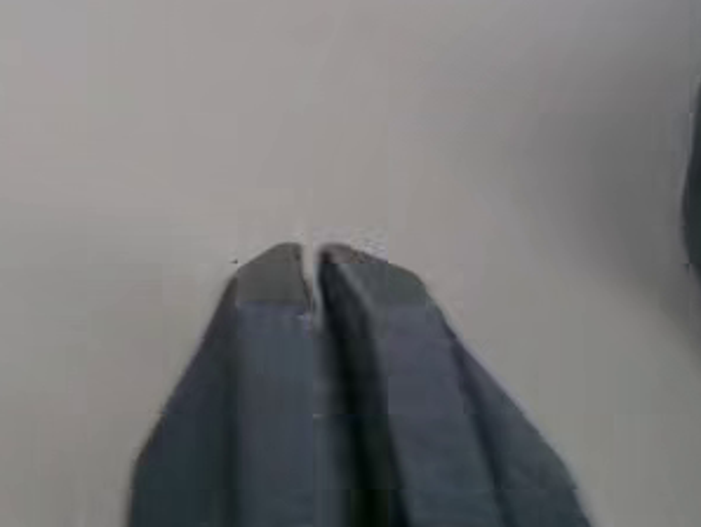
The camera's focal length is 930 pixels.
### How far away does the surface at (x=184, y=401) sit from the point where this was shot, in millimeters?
71 millimeters.

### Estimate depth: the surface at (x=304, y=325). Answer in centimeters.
About 7.4 centimeters.

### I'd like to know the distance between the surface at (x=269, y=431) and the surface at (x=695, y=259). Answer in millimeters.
Approximately 110 millimeters.

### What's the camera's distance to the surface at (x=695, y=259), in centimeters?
15.6 centimeters or so.

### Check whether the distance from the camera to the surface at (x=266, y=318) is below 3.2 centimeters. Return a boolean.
False

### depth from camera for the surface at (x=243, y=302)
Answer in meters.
0.076 meters, roughly.

